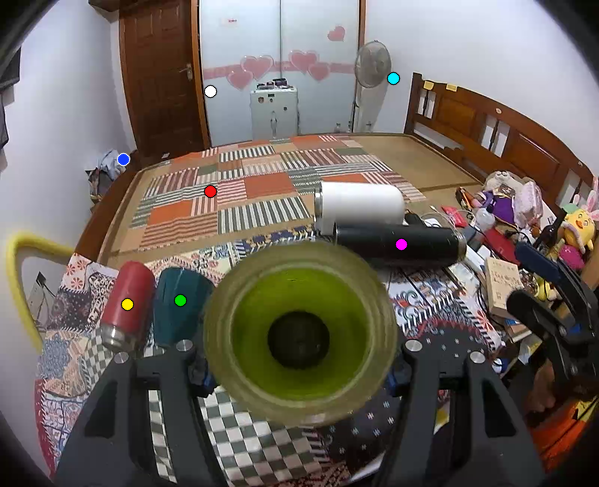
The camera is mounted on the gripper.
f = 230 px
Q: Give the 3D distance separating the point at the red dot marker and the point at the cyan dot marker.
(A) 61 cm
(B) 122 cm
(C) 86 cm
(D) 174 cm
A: D
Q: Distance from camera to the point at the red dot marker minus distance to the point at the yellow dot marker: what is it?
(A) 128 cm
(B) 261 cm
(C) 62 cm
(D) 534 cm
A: C
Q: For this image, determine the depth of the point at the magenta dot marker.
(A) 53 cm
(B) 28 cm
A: B
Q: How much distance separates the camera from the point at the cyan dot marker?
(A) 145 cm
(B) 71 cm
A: A
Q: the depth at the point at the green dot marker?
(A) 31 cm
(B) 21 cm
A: B
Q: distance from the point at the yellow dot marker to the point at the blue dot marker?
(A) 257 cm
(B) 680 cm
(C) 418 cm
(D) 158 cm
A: A
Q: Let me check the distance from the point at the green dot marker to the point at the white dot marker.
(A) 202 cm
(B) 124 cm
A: A
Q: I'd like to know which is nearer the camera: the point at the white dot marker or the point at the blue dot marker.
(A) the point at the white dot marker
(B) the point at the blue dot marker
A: A
